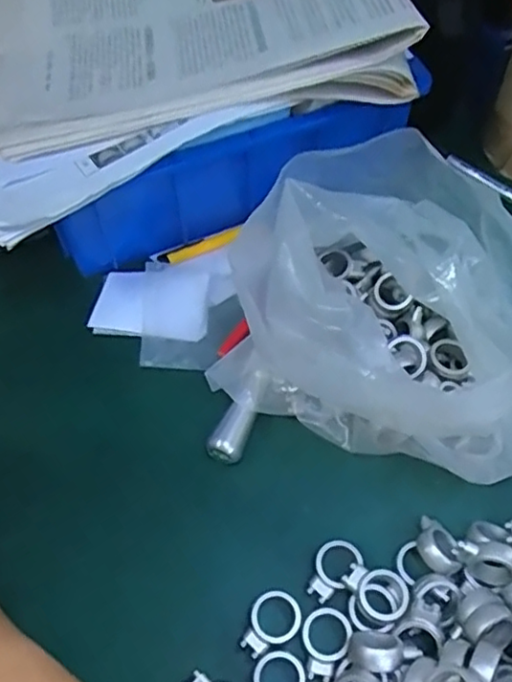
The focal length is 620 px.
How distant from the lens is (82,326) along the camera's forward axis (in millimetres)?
427

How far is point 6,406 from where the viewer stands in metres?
0.41

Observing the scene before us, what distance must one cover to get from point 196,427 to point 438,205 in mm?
194

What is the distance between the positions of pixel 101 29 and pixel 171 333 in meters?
0.22

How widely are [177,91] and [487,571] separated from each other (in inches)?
13.24

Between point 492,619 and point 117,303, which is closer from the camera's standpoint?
point 492,619

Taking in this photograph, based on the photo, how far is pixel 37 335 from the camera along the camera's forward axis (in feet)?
1.41

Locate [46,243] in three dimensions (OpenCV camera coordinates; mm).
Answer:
(-156, -72, 470)

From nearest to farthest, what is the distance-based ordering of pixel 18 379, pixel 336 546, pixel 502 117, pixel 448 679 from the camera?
pixel 448 679 < pixel 336 546 < pixel 18 379 < pixel 502 117

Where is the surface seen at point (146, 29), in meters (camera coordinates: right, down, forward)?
(-0.076, -0.217, 0.444)

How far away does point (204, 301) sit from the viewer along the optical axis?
0.44m

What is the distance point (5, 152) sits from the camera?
0.39m

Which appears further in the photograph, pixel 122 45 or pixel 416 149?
pixel 122 45

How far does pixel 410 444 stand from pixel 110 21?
14.09 inches

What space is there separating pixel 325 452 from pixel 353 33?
0.844 feet

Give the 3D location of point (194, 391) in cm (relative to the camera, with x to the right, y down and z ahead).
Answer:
(-3.9, 3.2, 39.6)

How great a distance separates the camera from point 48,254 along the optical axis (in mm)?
464

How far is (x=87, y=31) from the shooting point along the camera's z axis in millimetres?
448

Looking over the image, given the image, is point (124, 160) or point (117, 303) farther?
point (117, 303)

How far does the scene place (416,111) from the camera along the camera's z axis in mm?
477

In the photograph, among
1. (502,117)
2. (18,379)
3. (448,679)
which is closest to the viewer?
(448,679)

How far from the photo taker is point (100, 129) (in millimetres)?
402

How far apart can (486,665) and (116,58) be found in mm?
417
